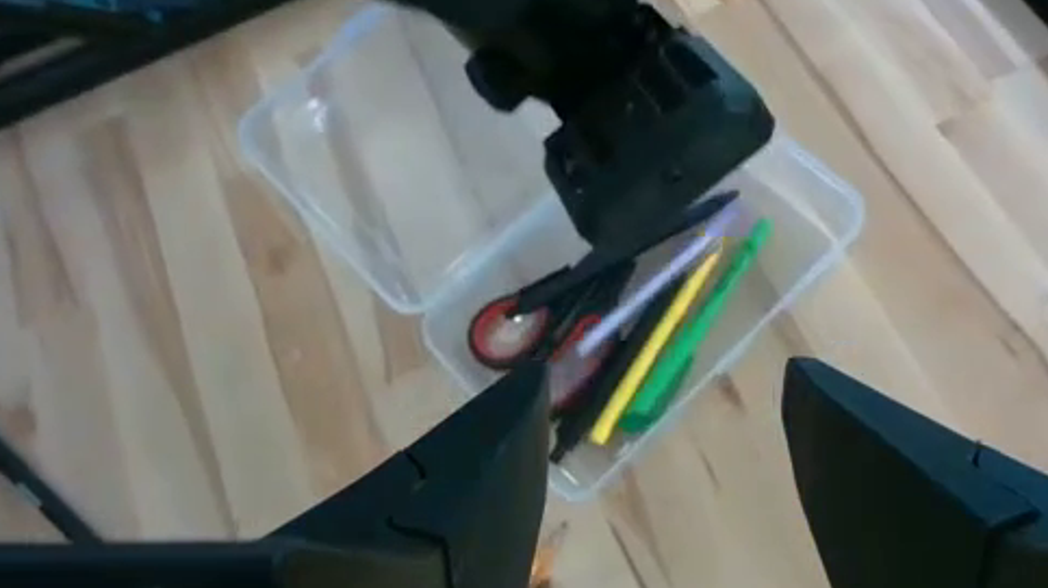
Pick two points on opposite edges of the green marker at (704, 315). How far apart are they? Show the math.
True span ≈ 13.5 cm
Opposite edges: (632, 429), (766, 219)
Apparent span = √((766 − 632)² + (429 − 219)²) = 249 px
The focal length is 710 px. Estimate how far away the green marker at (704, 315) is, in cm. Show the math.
Depth = focal length × true span / apparent span = 710 × 13.5 / 249 = 38.5 cm
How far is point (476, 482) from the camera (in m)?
0.067
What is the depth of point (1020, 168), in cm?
39.2
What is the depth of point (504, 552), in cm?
7.7
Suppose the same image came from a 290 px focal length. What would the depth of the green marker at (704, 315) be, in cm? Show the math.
Depth = focal length × true span / apparent span = 290 × 13.5 / 249 = 15.7 cm
